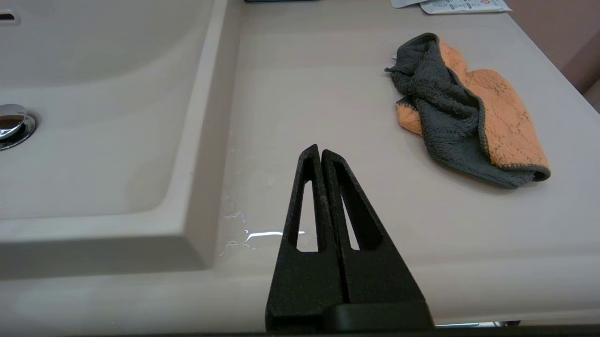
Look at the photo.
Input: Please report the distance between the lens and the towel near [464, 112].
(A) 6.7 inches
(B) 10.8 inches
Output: (B)
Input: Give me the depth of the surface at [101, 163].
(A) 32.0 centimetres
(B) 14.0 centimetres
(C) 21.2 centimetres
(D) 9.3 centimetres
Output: (A)
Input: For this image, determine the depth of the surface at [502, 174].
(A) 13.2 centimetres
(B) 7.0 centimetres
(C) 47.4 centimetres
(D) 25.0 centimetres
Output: (D)
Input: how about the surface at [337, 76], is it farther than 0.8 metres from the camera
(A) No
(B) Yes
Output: (A)
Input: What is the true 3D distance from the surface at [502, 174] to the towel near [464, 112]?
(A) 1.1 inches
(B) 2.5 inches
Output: (B)
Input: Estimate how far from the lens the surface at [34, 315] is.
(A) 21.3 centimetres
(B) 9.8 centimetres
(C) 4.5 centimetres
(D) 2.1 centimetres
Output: (A)
